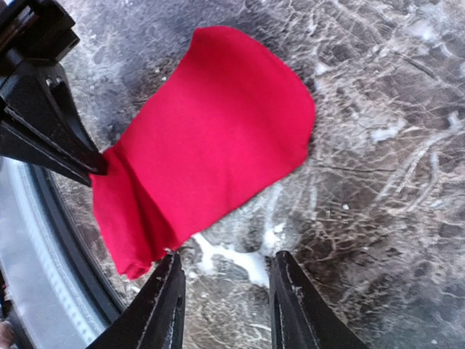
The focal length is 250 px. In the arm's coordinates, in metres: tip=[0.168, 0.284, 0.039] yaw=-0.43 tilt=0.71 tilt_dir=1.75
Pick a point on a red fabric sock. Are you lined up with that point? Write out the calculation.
Red fabric sock: pixel (223, 130)
Where the gripper would land if lowered vertically: (261, 238)
Error right in the picture ≈ -0.017 m
Error up in the picture ≈ 0.049 m
Picture right, in the arm's axes = (cos(yaw), sin(yaw)) = (cos(-0.43), sin(-0.43)) = (0.909, -0.417)
Picture up, in the arm's axes = (-sin(yaw), cos(yaw)) = (0.417, 0.909)
Move = error right × picture right + error up × picture up = -0.017 × (0.909, -0.417) + 0.049 × (0.417, 0.909) = (0.005, 0.052) m
New position = tip + move = (0.168, 0.284) + (0.005, 0.052) = (0.173, 0.336) m
Distance to move = √(0.005² + 0.052²) = 0.052 m
Lined up (within 0.02 m)? 0.052 ≥ 0.02, so no
